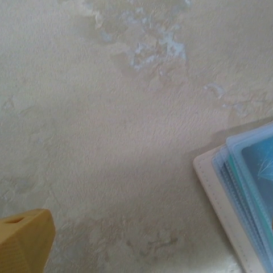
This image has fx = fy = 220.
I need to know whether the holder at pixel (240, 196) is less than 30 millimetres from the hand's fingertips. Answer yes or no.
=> no
